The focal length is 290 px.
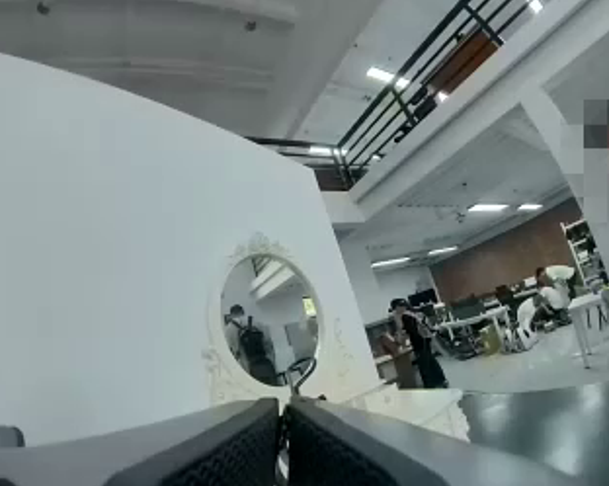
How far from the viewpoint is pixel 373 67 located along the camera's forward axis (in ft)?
15.547

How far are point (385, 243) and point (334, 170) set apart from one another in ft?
6.663

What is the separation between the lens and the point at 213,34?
12.299 feet

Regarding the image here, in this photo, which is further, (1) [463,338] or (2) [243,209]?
(1) [463,338]

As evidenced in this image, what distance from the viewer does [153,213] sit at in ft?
3.642

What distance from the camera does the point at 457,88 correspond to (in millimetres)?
2472

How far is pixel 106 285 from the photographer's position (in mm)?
904

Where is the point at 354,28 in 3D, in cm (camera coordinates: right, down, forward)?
(78.7, -326.9, 390.3)

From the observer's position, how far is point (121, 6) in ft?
9.621

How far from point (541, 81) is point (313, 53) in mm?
3552

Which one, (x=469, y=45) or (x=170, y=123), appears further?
(x=469, y=45)

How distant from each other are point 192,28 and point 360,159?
3146mm

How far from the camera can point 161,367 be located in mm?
901

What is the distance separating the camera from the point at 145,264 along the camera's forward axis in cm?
101.4

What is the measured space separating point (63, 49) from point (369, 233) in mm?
5585

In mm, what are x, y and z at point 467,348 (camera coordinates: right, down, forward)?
(3178, 2021, 5142)

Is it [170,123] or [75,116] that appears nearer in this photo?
[75,116]

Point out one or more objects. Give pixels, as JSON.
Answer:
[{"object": "mirror", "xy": [264, 321]}]
